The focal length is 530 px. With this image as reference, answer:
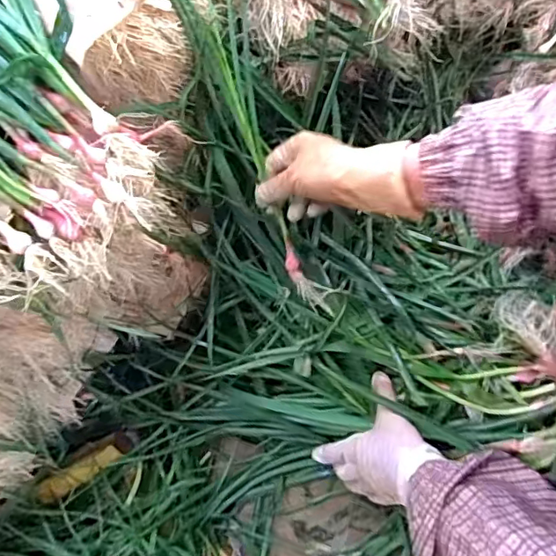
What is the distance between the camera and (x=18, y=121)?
0.413 meters

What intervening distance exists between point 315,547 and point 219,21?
1.983 ft

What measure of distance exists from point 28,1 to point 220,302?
36.4cm

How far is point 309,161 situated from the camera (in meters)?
0.475

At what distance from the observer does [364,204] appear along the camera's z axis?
1.501 feet

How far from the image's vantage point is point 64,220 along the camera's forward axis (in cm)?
42.5

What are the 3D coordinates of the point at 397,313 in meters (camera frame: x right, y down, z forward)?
(0.132, 0.034, 0.623)

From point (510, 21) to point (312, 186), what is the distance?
485 millimetres

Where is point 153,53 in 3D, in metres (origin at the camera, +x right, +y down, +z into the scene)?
(-0.117, -0.212, 0.466)

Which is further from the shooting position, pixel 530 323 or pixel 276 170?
pixel 530 323

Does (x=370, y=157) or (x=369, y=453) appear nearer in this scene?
(x=370, y=157)

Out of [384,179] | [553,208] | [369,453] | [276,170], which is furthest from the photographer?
[369,453]

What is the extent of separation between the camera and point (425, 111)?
2.315 ft

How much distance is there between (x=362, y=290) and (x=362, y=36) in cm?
28.6

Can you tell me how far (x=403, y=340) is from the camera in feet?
2.040

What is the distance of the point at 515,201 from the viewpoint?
37.6cm

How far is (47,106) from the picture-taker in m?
0.411

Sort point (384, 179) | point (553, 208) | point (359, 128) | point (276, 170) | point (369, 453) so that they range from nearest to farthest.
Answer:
point (553, 208)
point (384, 179)
point (276, 170)
point (369, 453)
point (359, 128)

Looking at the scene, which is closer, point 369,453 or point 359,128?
point 369,453

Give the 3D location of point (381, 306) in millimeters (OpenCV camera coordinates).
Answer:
(115, 26, 624)

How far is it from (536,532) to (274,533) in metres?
0.350

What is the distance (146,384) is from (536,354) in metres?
0.428

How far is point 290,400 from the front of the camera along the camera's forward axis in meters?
0.639
